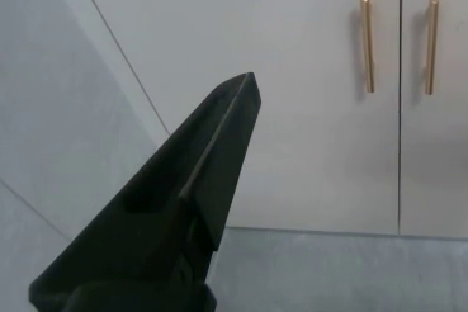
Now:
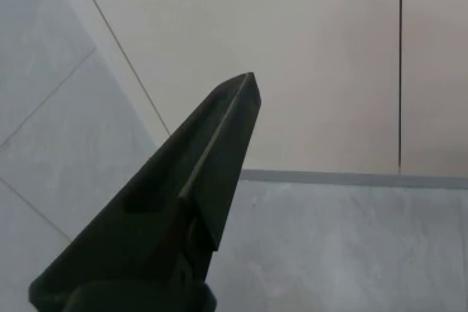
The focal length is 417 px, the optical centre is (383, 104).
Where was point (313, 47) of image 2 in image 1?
[330, 150]
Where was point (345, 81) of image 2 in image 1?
[355, 172]
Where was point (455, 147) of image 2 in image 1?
[445, 216]
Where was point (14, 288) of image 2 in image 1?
out of view
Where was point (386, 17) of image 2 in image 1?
[388, 132]
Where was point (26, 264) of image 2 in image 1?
out of view
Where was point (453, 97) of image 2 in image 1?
[442, 183]
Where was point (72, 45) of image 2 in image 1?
[140, 151]
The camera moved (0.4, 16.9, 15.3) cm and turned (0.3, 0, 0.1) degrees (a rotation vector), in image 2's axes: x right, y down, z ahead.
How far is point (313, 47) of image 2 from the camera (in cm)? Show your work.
Same point in image 1: (330, 150)
Lens distortion: small
Without the rotation = (330, 150) rotated by (-0.3, 0, -0.1) degrees = (330, 152)
Parallax in y = 152 - 47 = 105 px
Pixels from centre = 152 - 104 = 48 px
Depth = (focal length * move down - pixels from centre * move ahead) / parallax = (417 * 16.9 - 48 * 15.3) / 105 = (7047.3 - 734.4) / 105 = 6312.9 / 105 = 60.1 cm
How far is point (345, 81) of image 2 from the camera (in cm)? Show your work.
Same point in image 1: (355, 172)
Lens distortion: small
Without the rotation = (355, 172) rotated by (-0.3, 0, -0.1) degrees = (355, 174)
Parallax in y = 174 - 81 = 93 px
Pixels from centre = 174 - 104 = 70 px
Depth = (focal length * move down - pixels from centre * move ahead) / parallax = (417 * 16.9 - 70 * 15.3) / 93 = (7047.3 - 1071) / 93 = 5976.3 / 93 = 64.3 cm
